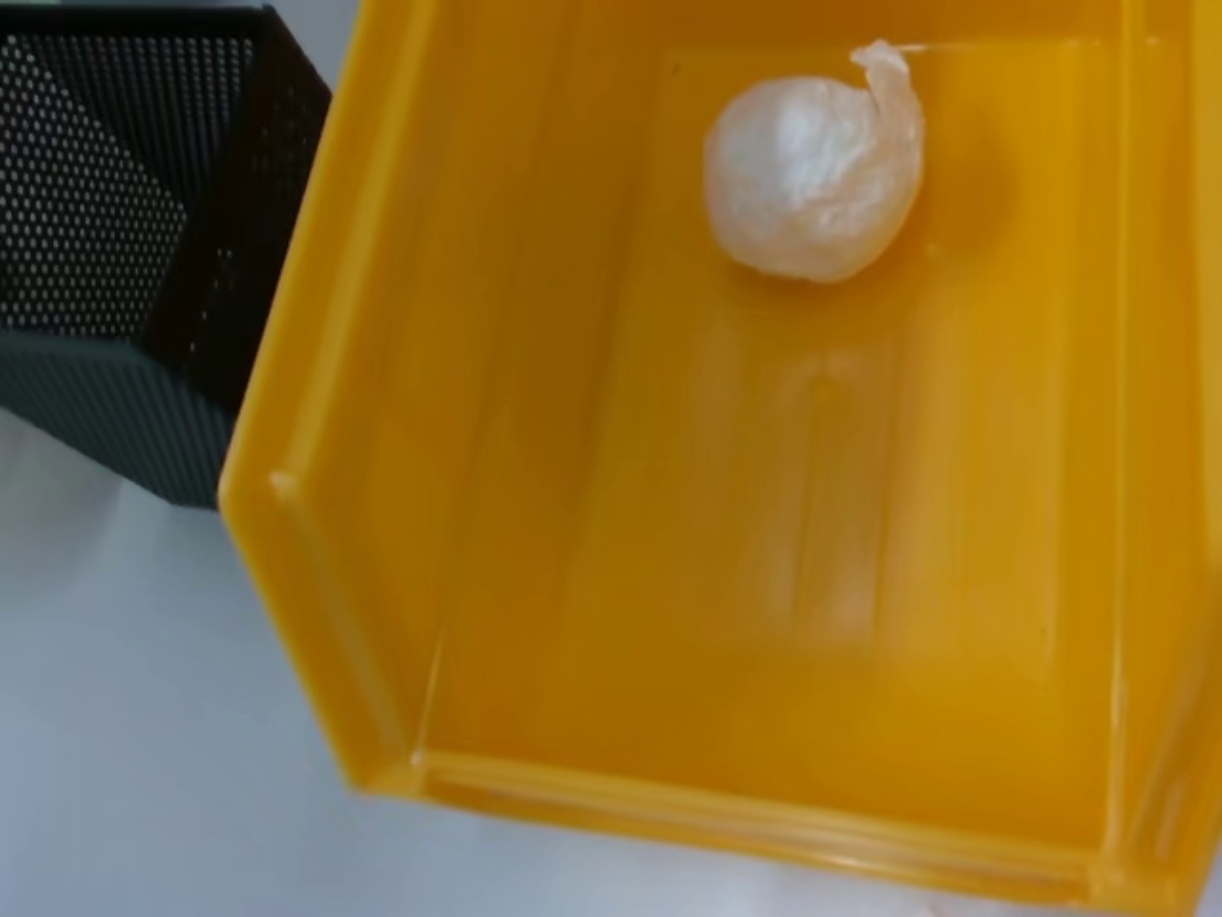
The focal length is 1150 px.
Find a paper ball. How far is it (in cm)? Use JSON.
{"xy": [812, 157], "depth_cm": 25.2}
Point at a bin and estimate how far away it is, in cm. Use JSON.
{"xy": [638, 535], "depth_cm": 27.6}
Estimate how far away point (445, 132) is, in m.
0.207
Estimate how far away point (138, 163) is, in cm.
28.2
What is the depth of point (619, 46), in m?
0.293
